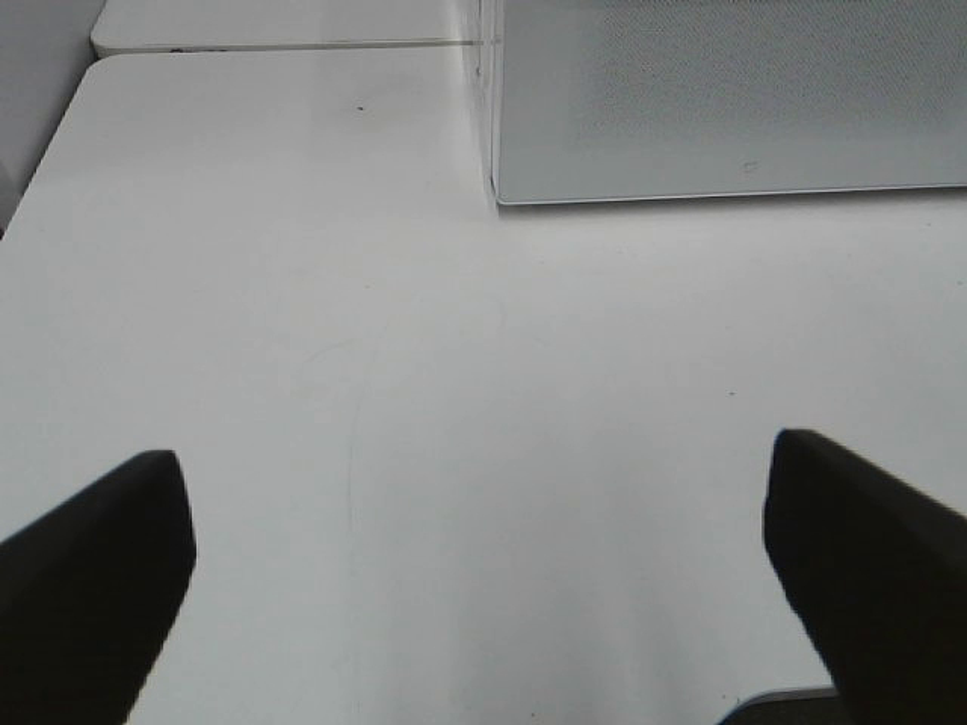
Input: how far do the fingers have to go forward to get to the microwave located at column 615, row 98
Use inches. Roughly is fine. Tell me briefly.
Output: The microwave: 15 inches.
Input: Relative to my gripper, is the microwave on the left or the right? Tell me briefly.
Output: The microwave? right.
Input: To aim the TCP right at the microwave, is that up or down in the image? Tell me briefly.
Output: Up, in the image.
